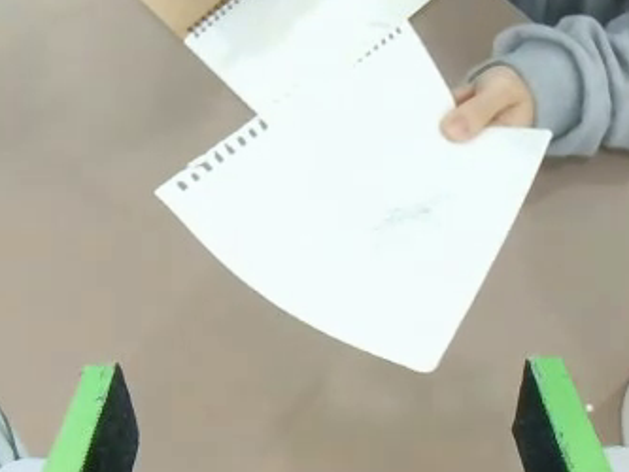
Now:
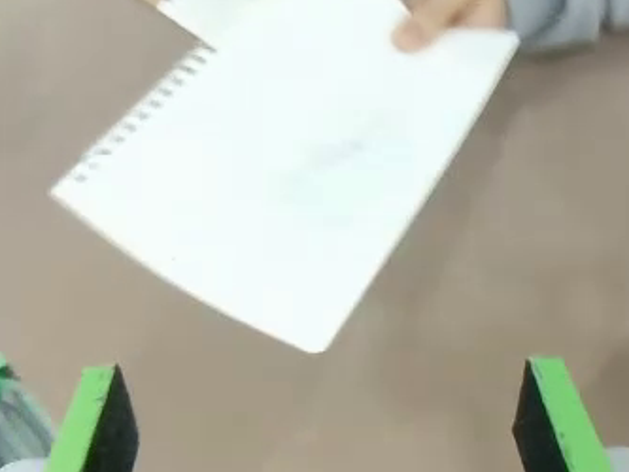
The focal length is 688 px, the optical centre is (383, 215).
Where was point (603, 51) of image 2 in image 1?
[592, 167]
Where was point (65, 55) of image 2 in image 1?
[79, 64]
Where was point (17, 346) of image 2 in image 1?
out of view
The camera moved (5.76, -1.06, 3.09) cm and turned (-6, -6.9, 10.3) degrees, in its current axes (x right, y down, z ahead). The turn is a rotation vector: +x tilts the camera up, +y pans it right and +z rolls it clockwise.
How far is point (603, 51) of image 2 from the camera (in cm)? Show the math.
Same point in image 1: (592, 167)
Lens distortion: too large to triangulate
Estimated depth ~ 49.5 cm
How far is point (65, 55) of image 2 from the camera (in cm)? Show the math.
Same point in image 1: (79, 64)
Lens distortion: too large to triangulate
Estimated depth ~ 61.2 cm
